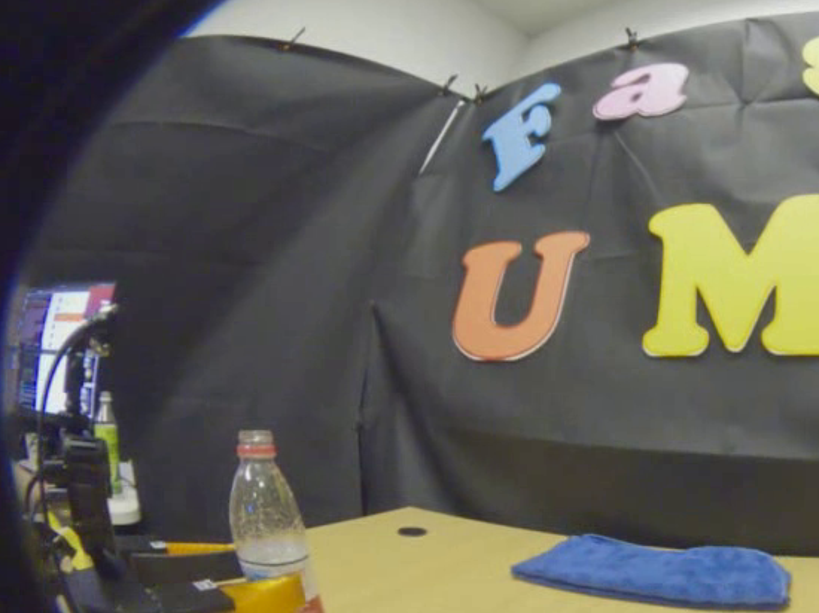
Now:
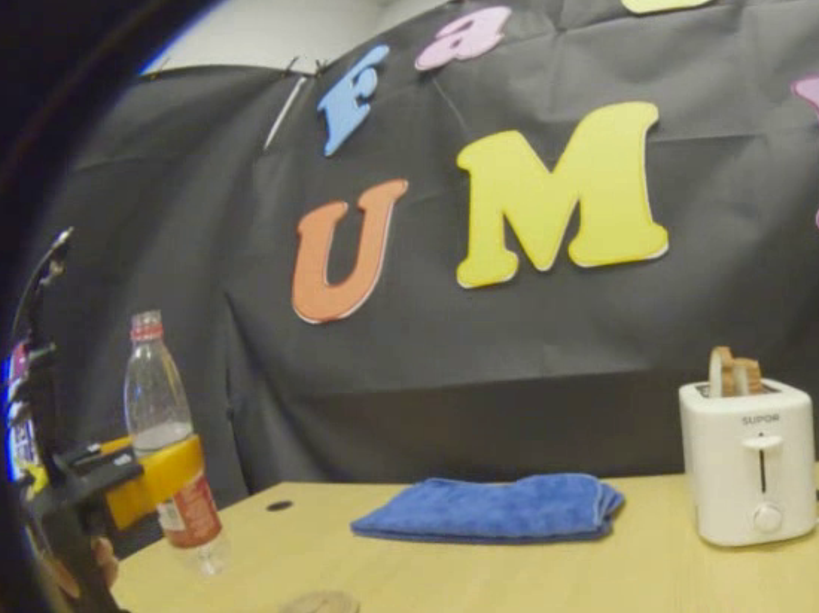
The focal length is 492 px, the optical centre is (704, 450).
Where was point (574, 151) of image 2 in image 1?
[771, 236]
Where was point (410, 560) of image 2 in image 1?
[586, 612]
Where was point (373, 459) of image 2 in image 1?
[514, 498]
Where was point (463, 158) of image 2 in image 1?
[656, 224]
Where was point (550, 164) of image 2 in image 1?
[746, 246]
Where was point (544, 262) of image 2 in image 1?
[735, 344]
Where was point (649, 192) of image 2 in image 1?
out of view
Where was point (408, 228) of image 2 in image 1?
[589, 283]
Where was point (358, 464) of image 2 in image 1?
[495, 500]
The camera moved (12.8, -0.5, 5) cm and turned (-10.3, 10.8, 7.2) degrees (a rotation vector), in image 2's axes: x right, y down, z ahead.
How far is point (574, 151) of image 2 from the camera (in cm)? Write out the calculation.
In image 1: (771, 236)
Lens distortion: too large to triangulate
Estimated depth ~ 65.1 cm
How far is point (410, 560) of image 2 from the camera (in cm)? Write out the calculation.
In image 1: (586, 612)
Lens distortion: too large to triangulate
Estimated depth ~ 49.2 cm
